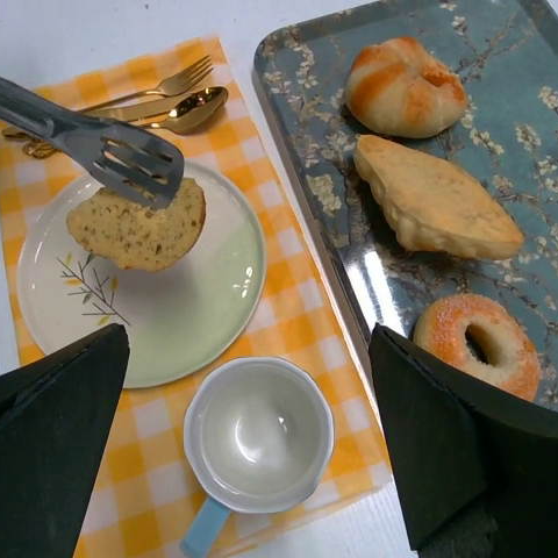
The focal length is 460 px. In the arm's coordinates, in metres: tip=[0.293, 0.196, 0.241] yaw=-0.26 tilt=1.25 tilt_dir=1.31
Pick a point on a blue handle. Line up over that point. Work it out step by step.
Blue handle: pixel (206, 529)
Going straight down, the gripper lands at: (259, 390)
Offset right in the picture ≈ -0.028 m
Offset up in the picture ≈ -0.075 m
Picture right, in the arm's axes = (cos(yaw), sin(yaw)) = (cos(-0.26), sin(-0.26)) = (0.966, -0.257)
Picture up, in the arm's axes = (-sin(yaw), cos(yaw)) = (0.257, 0.966)
Move = offset right · picture right + offset up · picture up = -0.028 · (0.966, -0.257) + (-0.075) · (0.257, 0.966) = (-0.046, -0.065) m
Target = tip + move = (0.293, 0.196) + (-0.046, -0.065) = (0.247, 0.131) m
Length of the move = √((-0.046)² + (-0.065)²) = 0.080 m
Lined up before moving (within 0.02 m)? 0.080 ≥ 0.02, so no
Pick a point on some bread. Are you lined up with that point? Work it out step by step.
Bread: pixel (136, 227)
Going straight down, the gripper lands at: (259, 390)
Offset right in the picture ≈ -0.079 m
Offset up in the picture ≈ 0.100 m
Picture right, in the arm's axes = (cos(yaw), sin(yaw)) = (cos(-0.26), sin(-0.26)) = (0.966, -0.257)
Picture up, in the arm's axes = (-sin(yaw), cos(yaw)) = (0.257, 0.966)
Move = offset right · picture right + offset up · picture up = -0.079 · (0.966, -0.257) + 0.100 · (0.257, 0.966) = (-0.051, 0.117) m
Target = tip + move = (0.293, 0.196) + (-0.051, 0.117) = (0.242, 0.313) m
Length of the move = √((-0.051)² + 0.117²) = 0.128 m
Lined up (within 0.02 m)? 0.128 ≥ 0.02, so no
